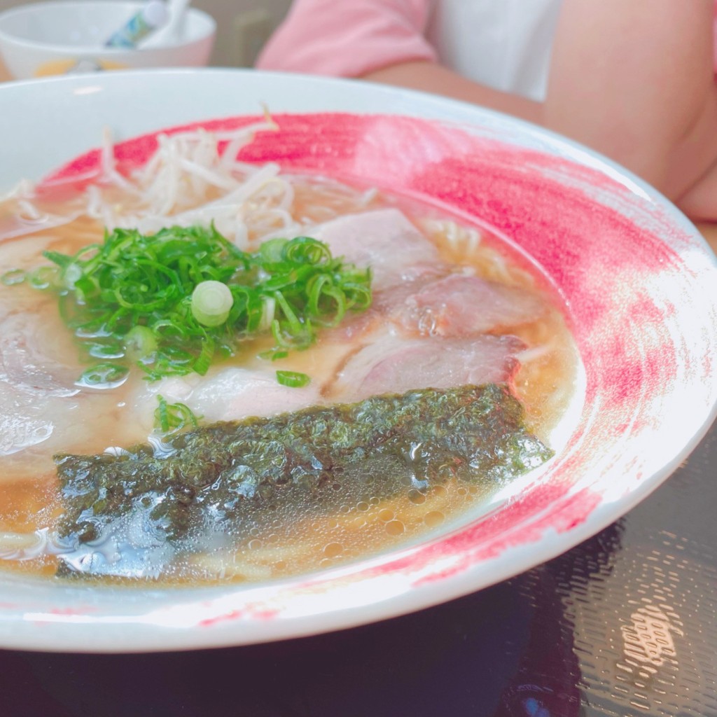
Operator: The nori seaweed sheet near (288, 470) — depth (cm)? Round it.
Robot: 21 cm
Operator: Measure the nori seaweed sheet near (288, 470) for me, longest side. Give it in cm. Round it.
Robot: 9 cm
